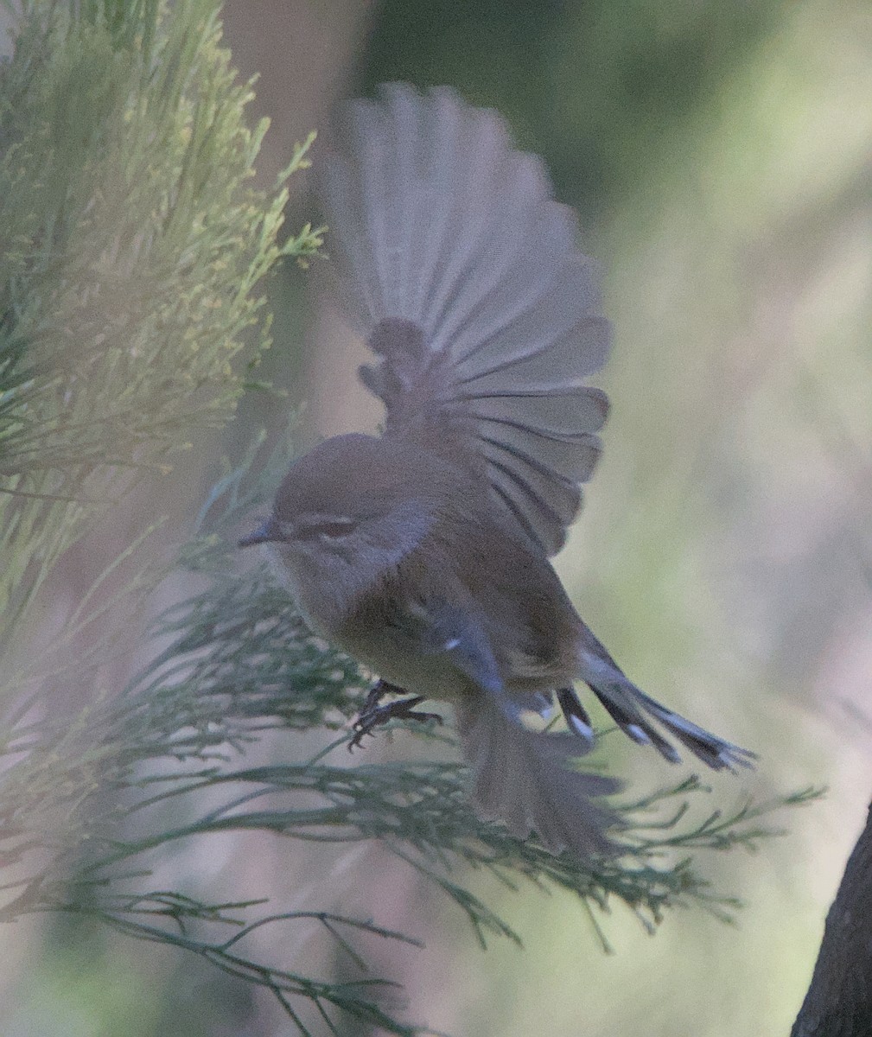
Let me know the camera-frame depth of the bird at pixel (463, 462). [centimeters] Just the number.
31.4
